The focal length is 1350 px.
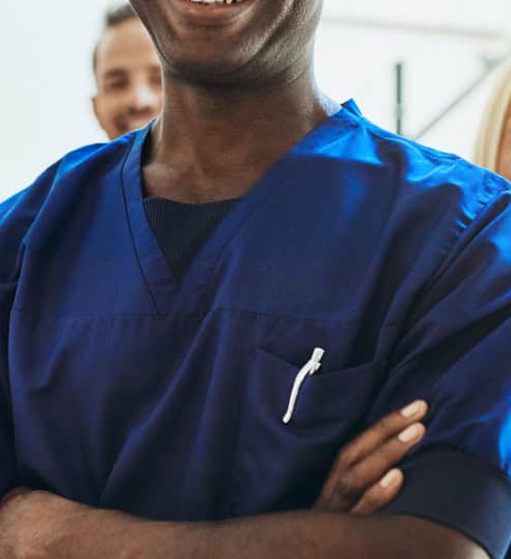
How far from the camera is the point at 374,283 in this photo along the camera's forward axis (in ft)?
3.41

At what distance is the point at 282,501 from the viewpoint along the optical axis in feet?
3.36

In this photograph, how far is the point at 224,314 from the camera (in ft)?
3.46

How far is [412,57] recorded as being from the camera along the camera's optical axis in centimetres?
435

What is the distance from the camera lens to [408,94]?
407cm

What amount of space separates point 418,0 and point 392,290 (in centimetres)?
368

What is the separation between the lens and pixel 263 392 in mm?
1023

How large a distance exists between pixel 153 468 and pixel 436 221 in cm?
29

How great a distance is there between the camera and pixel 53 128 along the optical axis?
3.70 meters

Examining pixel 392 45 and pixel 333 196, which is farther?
pixel 392 45

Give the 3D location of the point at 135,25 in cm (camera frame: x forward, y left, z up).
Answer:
(228, 20, 43)

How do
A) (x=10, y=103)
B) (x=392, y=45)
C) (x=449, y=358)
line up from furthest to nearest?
(x=392, y=45)
(x=10, y=103)
(x=449, y=358)

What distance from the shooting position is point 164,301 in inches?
42.9

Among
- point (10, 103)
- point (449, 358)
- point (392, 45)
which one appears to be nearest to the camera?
point (449, 358)

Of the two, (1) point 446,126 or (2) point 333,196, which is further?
(1) point 446,126

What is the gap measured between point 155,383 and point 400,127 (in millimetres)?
2963

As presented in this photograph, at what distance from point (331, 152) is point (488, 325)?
0.22 meters

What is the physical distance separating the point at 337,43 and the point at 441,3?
0.50 m

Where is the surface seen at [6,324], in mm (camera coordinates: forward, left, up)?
(1134, 209, -38)

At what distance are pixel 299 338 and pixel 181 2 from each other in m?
0.28

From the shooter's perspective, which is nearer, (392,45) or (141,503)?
(141,503)

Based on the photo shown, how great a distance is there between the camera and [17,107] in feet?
12.0

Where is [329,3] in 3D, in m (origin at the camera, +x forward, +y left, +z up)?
(4.29, -0.23, 0.88)
